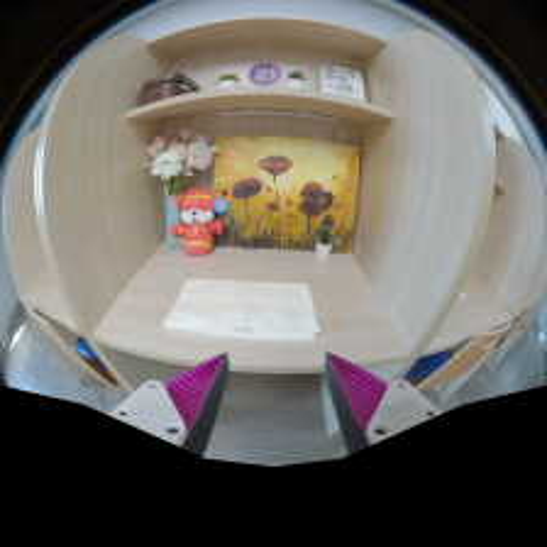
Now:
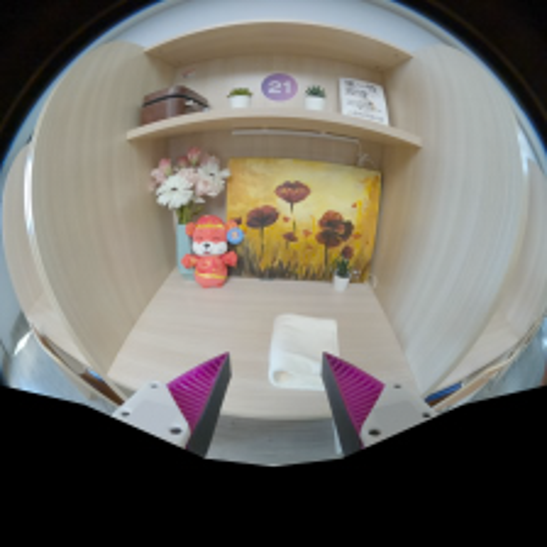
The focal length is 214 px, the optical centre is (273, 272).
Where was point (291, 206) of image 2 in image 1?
[274, 178]
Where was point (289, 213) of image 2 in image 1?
[272, 184]
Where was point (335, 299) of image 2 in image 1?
[318, 266]
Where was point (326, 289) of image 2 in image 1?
[308, 257]
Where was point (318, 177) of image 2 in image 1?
[299, 151]
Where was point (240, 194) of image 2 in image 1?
[227, 167]
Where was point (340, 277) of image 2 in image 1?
[322, 244]
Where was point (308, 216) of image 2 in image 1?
[291, 186]
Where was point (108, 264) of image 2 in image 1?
[102, 227]
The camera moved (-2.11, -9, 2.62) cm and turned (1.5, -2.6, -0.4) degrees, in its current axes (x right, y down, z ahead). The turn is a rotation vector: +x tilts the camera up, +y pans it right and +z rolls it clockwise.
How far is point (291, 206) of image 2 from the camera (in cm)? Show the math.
Same point in image 1: (274, 178)
Lens distortion: too large to triangulate
Depth ≈ 64.0 cm
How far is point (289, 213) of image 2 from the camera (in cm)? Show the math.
Same point in image 1: (272, 184)
Lens distortion: too large to triangulate
Depth ≈ 64.9 cm
